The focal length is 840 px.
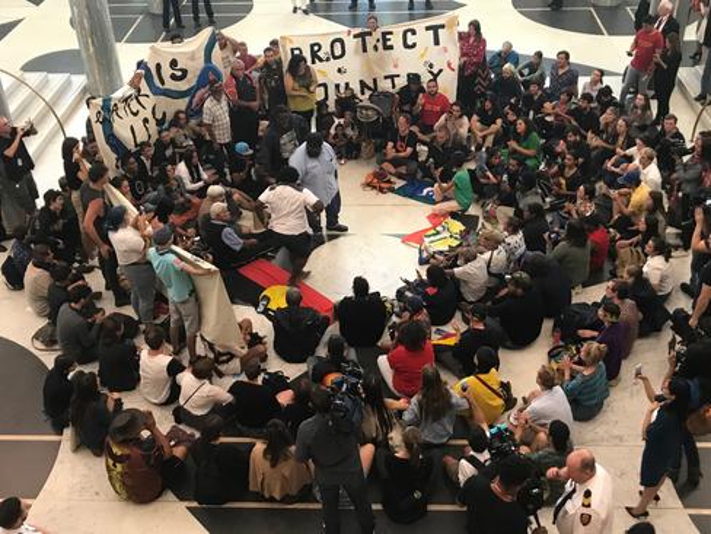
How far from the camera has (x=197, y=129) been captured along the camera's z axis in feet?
38.8

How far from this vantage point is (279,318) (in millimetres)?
9114

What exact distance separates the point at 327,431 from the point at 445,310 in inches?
128

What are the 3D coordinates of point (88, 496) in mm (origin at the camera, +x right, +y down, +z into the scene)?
(-2559, 2198, 8118)

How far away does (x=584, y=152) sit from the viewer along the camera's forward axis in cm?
1151

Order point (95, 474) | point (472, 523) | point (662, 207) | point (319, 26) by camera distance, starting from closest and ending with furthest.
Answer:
point (472, 523) < point (95, 474) < point (662, 207) < point (319, 26)

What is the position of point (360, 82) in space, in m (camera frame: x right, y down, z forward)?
(0.08, -2.90, 13.22)

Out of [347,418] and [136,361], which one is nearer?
[347,418]

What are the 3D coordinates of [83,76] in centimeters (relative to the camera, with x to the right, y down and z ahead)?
(-518, -363, 1618)

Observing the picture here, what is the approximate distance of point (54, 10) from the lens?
19.7m

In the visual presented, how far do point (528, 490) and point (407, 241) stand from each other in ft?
18.0

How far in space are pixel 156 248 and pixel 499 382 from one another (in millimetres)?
3793

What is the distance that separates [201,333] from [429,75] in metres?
6.17

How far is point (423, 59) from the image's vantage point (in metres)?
13.0

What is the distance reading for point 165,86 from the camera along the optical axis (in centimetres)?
1195

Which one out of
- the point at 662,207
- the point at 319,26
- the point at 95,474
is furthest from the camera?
the point at 319,26

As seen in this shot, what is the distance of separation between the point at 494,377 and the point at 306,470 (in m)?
2.00

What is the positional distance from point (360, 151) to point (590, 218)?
4.49 metres

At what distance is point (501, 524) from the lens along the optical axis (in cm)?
629

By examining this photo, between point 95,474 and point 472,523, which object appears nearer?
point 472,523

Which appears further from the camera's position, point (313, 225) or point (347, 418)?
point (313, 225)

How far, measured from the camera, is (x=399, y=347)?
8.37m

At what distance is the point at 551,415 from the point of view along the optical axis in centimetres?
770
